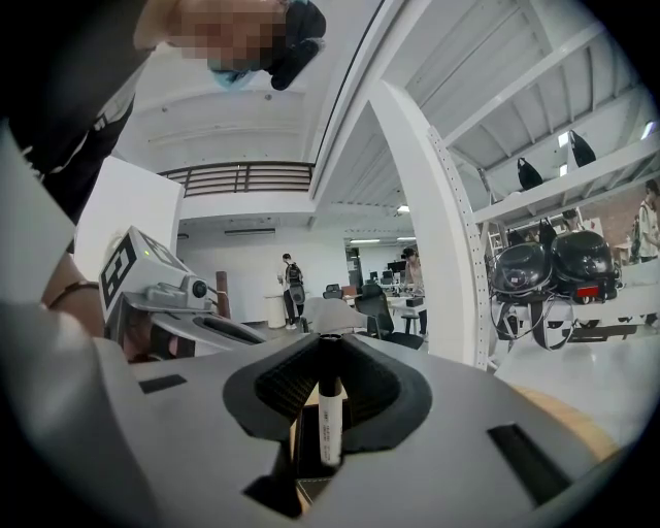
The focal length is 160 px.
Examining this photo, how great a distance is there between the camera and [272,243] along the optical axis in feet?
13.162

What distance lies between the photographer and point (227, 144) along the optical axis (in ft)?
14.333

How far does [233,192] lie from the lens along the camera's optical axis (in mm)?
2862

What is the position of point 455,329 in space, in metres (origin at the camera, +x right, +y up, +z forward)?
(0.568, -0.310, 0.570)

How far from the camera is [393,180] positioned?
2631 mm

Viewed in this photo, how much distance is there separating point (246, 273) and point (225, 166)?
104.37 inches

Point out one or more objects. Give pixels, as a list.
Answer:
- marker (329,411)

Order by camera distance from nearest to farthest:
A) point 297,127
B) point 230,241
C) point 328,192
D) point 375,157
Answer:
point 375,157
point 328,192
point 230,241
point 297,127

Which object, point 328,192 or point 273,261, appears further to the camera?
point 273,261

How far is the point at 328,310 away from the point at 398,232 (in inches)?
199.72

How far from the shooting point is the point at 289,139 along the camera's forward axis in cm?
475.9

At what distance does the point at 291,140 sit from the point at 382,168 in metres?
4.490

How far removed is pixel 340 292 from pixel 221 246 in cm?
332.7

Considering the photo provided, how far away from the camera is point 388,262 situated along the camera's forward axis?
5.694 meters

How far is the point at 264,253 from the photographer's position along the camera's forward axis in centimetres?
391.6

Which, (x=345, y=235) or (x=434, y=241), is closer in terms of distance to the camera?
(x=434, y=241)

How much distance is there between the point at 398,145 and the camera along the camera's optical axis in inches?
30.55

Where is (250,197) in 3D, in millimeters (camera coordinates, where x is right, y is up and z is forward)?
(-1647, 1315, 2864)
